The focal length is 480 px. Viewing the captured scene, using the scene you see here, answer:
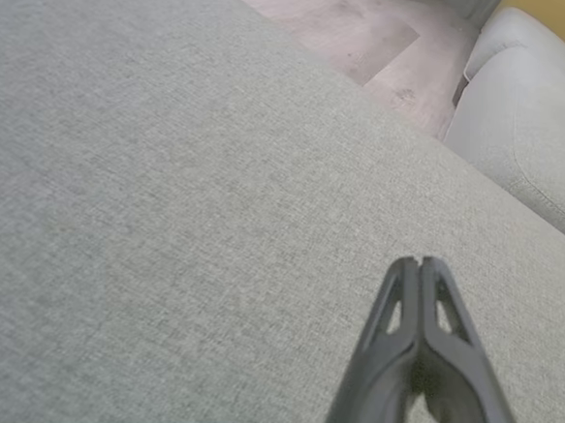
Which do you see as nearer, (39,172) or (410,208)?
(39,172)

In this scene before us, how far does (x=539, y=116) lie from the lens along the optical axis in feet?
2.52

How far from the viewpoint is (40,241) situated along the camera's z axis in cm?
16.8

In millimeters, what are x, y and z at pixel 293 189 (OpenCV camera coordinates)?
(6, -11, 236)

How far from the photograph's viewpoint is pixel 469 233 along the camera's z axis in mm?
283

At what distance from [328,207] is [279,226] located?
0.04 metres

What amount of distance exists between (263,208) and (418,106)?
141.6cm

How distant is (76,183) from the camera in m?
0.19

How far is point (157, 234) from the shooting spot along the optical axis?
7.31 inches

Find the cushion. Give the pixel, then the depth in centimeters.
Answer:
(39, 203), 17.7 centimeters

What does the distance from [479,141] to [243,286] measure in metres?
0.67

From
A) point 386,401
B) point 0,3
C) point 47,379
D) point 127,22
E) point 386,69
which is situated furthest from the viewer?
point 386,69

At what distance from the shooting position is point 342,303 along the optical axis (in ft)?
0.64

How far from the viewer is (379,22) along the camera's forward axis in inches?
77.40

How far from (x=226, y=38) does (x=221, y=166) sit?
143 millimetres

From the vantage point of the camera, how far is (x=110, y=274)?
0.17 metres

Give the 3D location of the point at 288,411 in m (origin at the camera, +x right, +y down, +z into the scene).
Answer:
(0.002, 0.065, 0.155)
